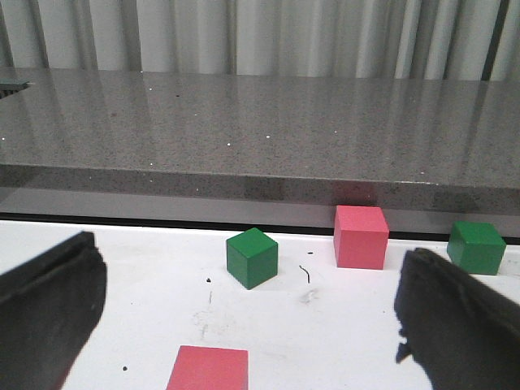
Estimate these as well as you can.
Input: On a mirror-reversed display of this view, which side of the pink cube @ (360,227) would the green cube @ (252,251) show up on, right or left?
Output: Right.
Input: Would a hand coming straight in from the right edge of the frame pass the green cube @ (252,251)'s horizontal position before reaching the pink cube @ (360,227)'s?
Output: No.
